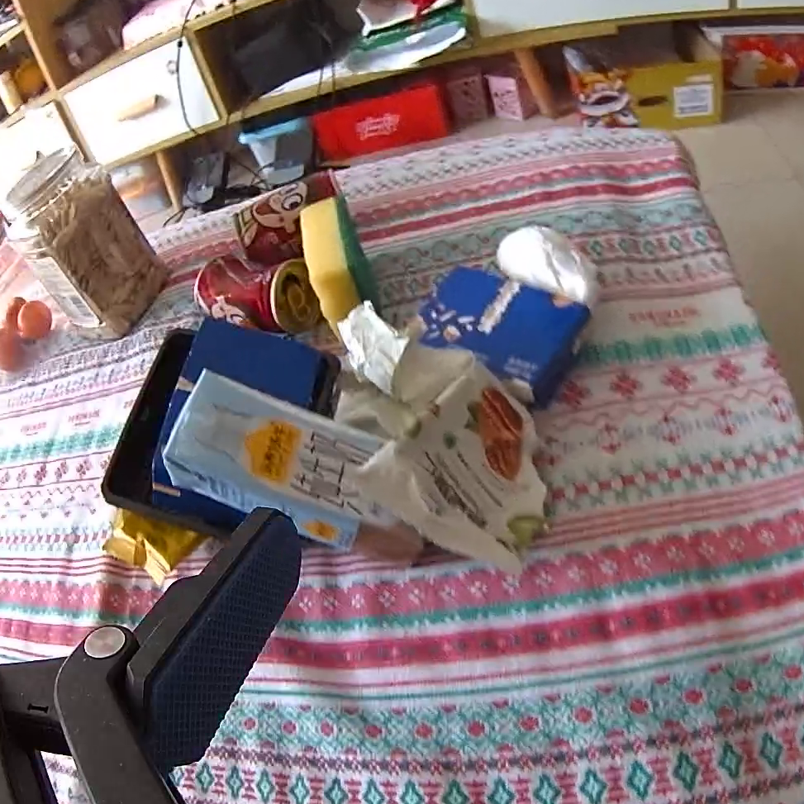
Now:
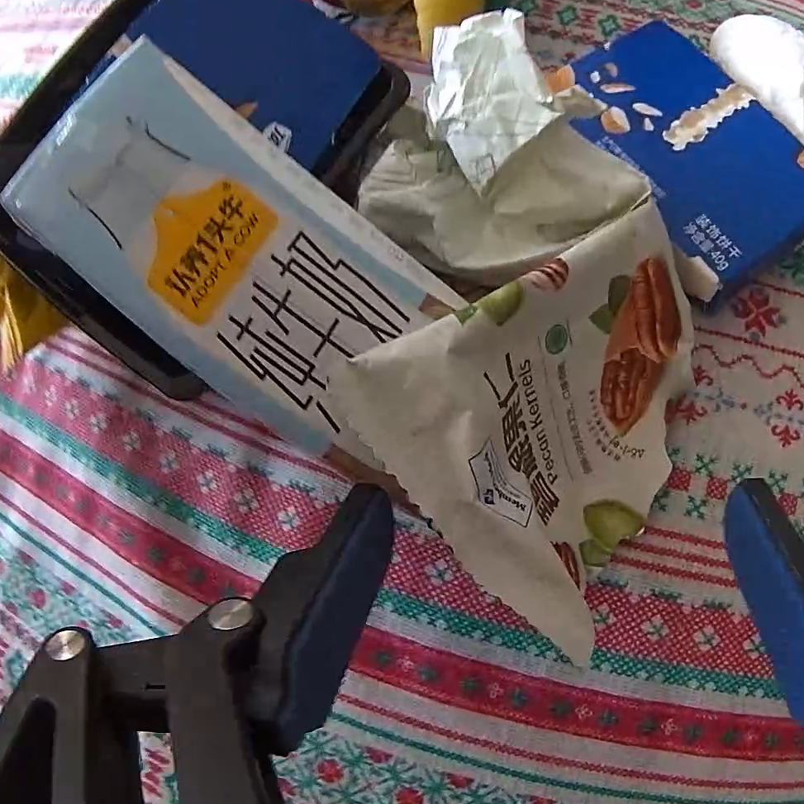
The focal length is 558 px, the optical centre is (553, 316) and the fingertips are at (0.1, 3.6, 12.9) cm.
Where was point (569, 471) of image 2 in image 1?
[488, 506]
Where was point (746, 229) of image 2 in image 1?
[538, 353]
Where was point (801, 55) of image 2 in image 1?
[541, 244]
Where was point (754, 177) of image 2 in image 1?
[534, 324]
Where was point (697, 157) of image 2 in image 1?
[499, 330]
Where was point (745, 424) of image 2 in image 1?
[585, 452]
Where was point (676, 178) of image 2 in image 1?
[491, 346]
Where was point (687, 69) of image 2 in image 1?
[480, 288]
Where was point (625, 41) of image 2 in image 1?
[443, 287]
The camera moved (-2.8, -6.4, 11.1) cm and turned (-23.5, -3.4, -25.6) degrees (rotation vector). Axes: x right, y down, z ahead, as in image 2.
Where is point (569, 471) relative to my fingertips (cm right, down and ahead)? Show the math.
Match in image 1: (488, 506)
Lens distortion: small
Without the rotation = (488, 506) rotated by (23.5, 3.4, 25.6) degrees = (500, 240)
Disparity in y = 240 - 471 = -231 px
Pixels from centre = 240 - 316 = -76 px
Depth = (focal length * move down - pixels from centre * move ahead) / disparity = (558 * (-6.4) - (-76) * 11.1) / (-231) = (-3571.2 - (-843.6)) / (-231) = -2727.6 / (-231) = 11.8 cm
Right of the camera = (x - centre x) * depth / focal length = (569 - 553) * 11.8 / 558 = 0.3 cm
Down from the camera = (y - centre y) * depth / focal length = (471 - 316) * 11.8 / 558 = 3.3 cm
Offset = (right, down, depth) - fingertips = (0.3, 3.3, 11.8) - (0.1, 3.6, 12.9) = (0.2, -0.3, -1.1) cm
Is that point where the fingertips would close? yes
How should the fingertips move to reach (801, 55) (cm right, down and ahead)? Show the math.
Match in image 1: (541, 244)
Lens distortion: too large to triangulate
Depth ~ 15.8 cm
Right of the camera ~ 8.3 cm
Down from the camera ~ -8.7 cm
Offset = (right, down, depth) - fingertips = (8.3, -8.7, 15.8) - (0.1, 3.6, 12.9) = (8.2, -12.3, 2.9) cm
Is that point where the fingertips would close? no
